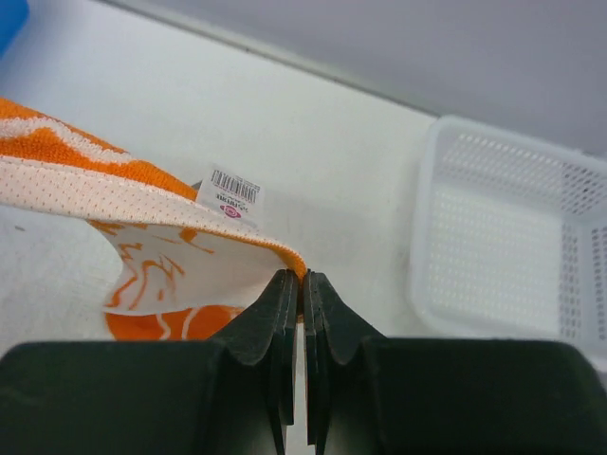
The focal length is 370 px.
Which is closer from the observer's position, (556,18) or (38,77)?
(556,18)

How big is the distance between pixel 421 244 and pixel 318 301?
0.357 meters

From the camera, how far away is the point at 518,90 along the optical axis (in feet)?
1.821

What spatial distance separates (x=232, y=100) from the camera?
526mm

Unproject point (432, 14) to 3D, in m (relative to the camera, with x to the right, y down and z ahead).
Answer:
(0.171, -0.276, 0.481)

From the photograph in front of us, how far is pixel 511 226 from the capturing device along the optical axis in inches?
21.39

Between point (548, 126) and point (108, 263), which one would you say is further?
point (548, 126)

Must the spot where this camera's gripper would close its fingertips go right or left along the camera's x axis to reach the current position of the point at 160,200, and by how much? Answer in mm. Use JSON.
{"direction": "left", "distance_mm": 47}

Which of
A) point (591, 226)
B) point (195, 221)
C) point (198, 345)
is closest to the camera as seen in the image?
point (198, 345)

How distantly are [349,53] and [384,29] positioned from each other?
0.237ft

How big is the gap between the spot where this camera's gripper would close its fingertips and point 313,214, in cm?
34.9

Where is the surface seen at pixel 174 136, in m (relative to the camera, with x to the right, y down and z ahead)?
(-0.169, -0.120, 0.496)

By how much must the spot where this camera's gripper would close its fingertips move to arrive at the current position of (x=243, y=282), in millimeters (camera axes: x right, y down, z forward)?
(-21, 4, 5)

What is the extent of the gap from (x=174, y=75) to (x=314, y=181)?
24.8 cm

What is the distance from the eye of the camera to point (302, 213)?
494 mm

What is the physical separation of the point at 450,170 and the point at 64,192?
504 millimetres

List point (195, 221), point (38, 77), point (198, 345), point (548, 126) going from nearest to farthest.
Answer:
point (198, 345) → point (195, 221) → point (38, 77) → point (548, 126)

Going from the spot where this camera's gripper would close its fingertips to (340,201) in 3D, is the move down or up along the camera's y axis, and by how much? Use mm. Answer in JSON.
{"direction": "up", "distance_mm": 52}

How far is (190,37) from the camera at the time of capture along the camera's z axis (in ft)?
1.788

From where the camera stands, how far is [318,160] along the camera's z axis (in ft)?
1.707

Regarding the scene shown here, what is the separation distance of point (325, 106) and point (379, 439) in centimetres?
55.1

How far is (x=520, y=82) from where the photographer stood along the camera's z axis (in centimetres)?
54.1

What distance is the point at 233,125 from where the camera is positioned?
0.515 metres

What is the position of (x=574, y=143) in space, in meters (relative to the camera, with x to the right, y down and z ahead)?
(0.461, -0.140, 0.623)

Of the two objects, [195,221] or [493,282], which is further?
[493,282]

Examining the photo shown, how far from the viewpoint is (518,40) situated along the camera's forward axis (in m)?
0.481

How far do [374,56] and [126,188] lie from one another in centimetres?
53.6
